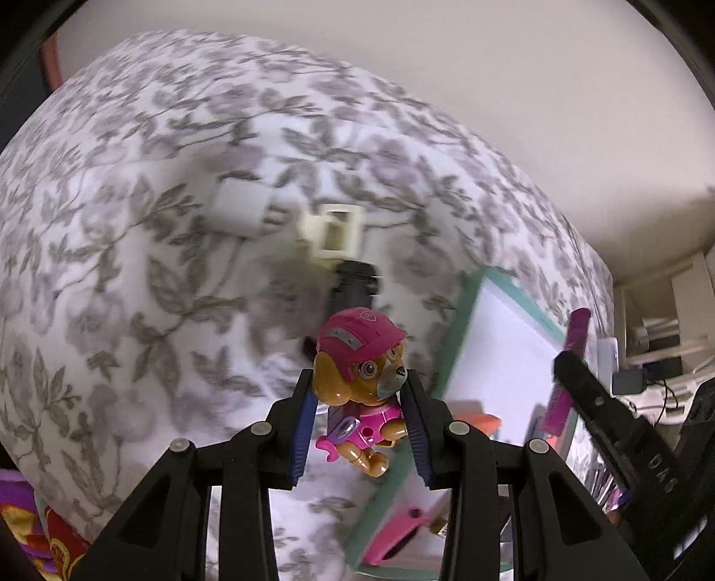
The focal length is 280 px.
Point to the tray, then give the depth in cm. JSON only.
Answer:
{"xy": [496, 277], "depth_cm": 24.2}

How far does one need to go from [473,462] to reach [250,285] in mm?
183

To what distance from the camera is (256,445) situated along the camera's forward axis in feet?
0.220

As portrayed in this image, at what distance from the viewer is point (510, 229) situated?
30.3cm

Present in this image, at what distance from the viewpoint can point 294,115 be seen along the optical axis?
0.243 meters

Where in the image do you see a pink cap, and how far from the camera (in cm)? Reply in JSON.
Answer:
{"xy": [360, 333], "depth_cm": 9.9}

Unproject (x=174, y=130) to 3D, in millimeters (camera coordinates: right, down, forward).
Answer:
(-192, -187, 198)

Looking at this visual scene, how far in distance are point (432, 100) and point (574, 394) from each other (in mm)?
425

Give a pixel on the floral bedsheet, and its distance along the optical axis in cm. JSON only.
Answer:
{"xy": [134, 224], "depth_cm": 17.0}

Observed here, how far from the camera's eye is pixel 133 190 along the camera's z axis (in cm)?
17.1

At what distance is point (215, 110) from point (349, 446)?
337 mm

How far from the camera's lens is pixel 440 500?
0.196 metres

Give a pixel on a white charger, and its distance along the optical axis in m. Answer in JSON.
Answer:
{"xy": [235, 210], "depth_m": 0.178}

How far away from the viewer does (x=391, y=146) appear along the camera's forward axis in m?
0.267

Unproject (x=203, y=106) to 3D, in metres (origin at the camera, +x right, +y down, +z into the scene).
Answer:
(-0.175, -0.229, 0.214)

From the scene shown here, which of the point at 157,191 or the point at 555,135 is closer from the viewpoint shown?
the point at 157,191

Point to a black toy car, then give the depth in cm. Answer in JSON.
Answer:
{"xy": [351, 286], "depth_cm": 18.1}

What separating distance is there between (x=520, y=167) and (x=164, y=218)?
50.1 centimetres

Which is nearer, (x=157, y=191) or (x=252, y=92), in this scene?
(x=157, y=191)

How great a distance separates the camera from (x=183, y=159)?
0.195 meters

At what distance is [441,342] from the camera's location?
0.234 meters
